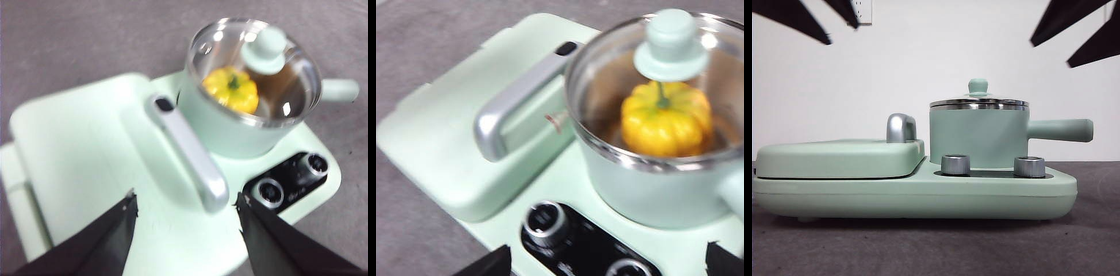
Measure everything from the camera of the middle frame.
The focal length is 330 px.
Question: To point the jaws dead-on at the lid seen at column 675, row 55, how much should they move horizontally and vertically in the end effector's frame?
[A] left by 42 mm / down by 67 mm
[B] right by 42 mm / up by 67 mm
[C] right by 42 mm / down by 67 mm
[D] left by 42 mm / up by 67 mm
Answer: [B]

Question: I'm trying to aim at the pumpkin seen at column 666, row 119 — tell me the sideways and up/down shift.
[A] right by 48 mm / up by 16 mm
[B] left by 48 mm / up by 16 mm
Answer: [A]

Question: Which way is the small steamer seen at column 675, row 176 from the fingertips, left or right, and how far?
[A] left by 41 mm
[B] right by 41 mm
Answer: [B]

